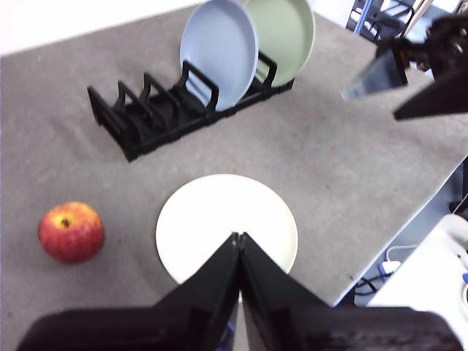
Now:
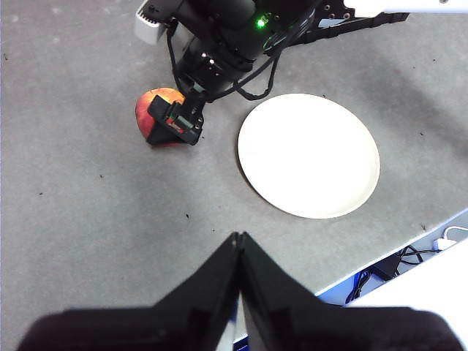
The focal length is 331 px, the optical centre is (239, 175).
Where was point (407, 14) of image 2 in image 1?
[292, 83]
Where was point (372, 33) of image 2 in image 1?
[266, 105]
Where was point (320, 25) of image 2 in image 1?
[217, 108]
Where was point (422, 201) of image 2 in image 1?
[343, 251]
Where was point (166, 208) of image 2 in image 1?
hidden
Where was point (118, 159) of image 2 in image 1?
[28, 290]
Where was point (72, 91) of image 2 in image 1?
out of view
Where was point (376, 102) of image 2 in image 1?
[283, 167]
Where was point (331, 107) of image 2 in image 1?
[242, 181]
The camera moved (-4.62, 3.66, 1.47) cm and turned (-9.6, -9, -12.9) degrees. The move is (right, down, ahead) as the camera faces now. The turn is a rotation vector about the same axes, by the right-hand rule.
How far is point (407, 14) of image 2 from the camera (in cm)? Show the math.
Same point in image 1: (292, 83)
Lens distortion: small
Without the rotation = (292, 83) rotated by (9.6, 9, 12.9) degrees = (380, 37)
Shift in x = 380 − 407 = -27 px
Pixels from centre = 380 − 239 = 141 px
Depth = (focal length × move right − pixels from centre × move ahead) / shift = (331 × (-4.62) − 141 × 1.47) / (-27) = (-1529.22 − 207.27) / (-27) = -1736.49 / (-27) = 64.3 cm
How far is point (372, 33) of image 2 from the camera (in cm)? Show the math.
Same point in image 1: (266, 105)
Lens distortion: small
Without the rotation = (266, 105) rotated by (9.6, 9, 12.9) degrees = (345, 56)
Shift in x = 345 − 372 = -27 px
Pixels from centre = 345 − 239 = 106 px
Depth = (focal length × move right − pixels from centre × move ahead) / shift = (331 × (-4.62) − 106 × 1.47) / (-27) = (-1529.22 − 155.82) / (-27) = -1685.04 / (-27) = 62.4 cm
